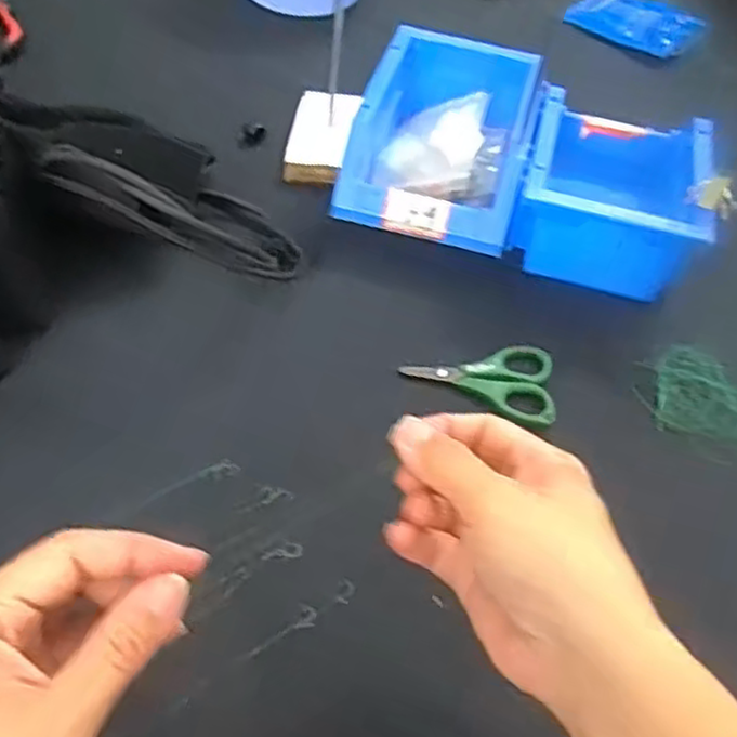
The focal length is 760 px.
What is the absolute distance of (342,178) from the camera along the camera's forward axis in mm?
538

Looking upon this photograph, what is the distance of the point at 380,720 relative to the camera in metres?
0.37

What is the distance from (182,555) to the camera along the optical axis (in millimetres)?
284

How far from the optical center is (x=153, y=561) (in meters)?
0.28

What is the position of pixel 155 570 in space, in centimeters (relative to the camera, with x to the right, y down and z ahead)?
(-7.7, 7.3, 28.0)

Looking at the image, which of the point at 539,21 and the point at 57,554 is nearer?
the point at 57,554

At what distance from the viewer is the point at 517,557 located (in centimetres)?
27.0

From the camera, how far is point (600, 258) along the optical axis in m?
0.54

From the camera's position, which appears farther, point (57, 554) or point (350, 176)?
point (350, 176)

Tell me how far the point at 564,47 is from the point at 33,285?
0.71m

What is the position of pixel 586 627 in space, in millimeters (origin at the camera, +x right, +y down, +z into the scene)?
(73, 86, 255)

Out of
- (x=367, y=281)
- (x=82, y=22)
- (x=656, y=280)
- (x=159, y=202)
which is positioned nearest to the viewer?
(x=159, y=202)

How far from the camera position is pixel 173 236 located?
47.6 centimetres

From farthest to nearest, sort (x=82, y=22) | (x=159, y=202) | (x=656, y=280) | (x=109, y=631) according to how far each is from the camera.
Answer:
(x=82, y=22) → (x=656, y=280) → (x=159, y=202) → (x=109, y=631)

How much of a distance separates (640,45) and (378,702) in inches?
26.95

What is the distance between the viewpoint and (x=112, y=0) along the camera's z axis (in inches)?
30.34

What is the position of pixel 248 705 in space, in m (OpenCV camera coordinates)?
(-0.057, 0.159, 0.367)

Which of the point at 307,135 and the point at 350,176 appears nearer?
the point at 350,176

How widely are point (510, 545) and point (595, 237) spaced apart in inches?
12.60

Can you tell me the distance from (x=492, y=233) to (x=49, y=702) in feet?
1.32

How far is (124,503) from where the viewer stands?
54.4cm

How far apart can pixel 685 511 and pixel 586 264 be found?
488 mm

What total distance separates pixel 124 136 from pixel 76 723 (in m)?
0.40
